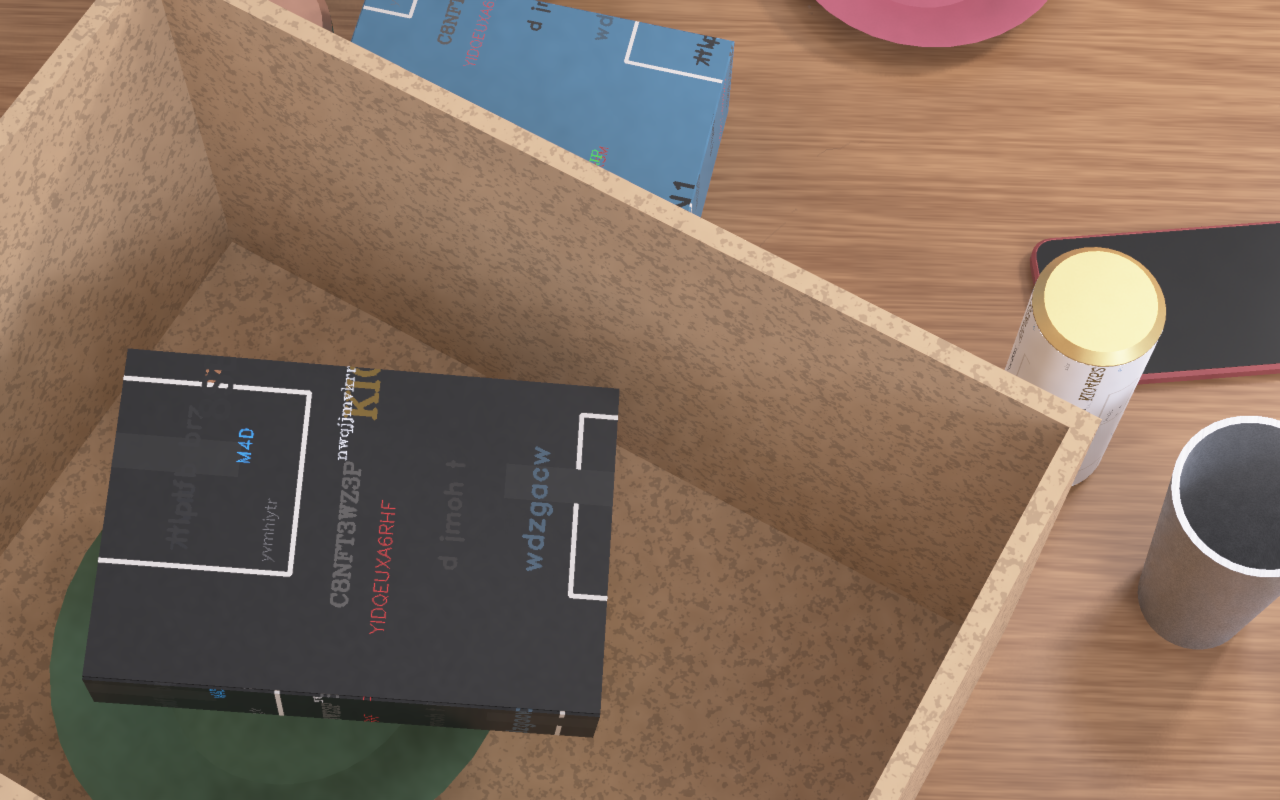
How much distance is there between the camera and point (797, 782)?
0.99 metres

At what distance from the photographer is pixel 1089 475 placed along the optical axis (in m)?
1.05

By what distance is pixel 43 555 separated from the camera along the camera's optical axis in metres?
1.02

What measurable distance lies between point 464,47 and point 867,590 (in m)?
0.30

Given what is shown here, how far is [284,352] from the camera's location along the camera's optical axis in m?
1.07

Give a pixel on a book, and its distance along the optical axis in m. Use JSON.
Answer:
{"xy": [355, 545], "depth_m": 0.865}

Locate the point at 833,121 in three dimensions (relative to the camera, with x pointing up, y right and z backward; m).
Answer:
(0.132, 0.092, -1.126)

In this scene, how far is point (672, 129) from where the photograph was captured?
105.2 centimetres

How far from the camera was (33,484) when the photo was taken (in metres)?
1.02

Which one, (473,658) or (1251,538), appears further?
(1251,538)

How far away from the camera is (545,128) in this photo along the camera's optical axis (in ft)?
3.45

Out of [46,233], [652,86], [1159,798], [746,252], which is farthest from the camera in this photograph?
[652,86]

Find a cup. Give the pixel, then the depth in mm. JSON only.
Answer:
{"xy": [1229, 522], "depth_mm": 1006}

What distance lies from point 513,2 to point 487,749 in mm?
339

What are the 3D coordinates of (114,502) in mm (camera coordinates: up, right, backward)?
(-37, -191, -862)

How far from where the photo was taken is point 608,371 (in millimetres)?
987

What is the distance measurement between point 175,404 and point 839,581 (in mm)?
307

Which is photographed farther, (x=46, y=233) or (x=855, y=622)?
(x=855, y=622)

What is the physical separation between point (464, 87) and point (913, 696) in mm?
334
